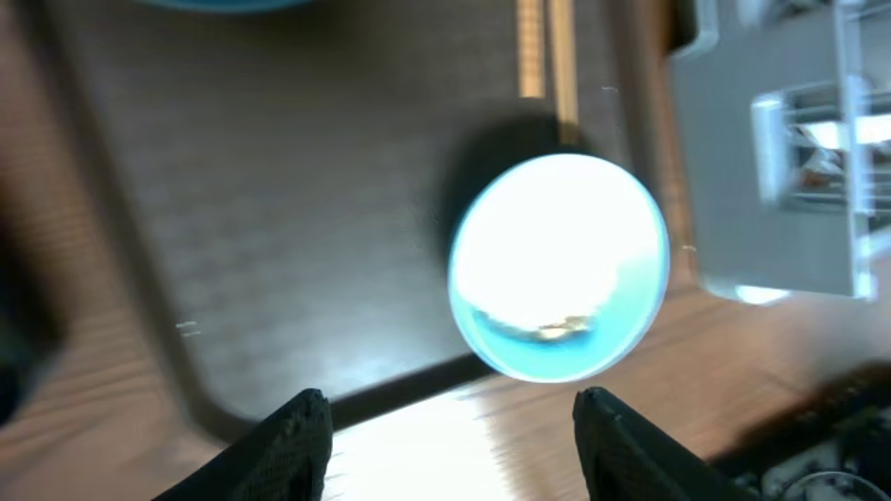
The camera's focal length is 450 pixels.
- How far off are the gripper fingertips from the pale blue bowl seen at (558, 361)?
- The pale blue bowl seen at (558, 361) is located 0.17 meters from the end effector's fingertips.
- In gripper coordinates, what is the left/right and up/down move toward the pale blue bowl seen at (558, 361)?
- The in-plane displacement from the gripper axis to the pale blue bowl seen at (558, 361) amounts to 0.06 meters to the right and 0.10 meters down.
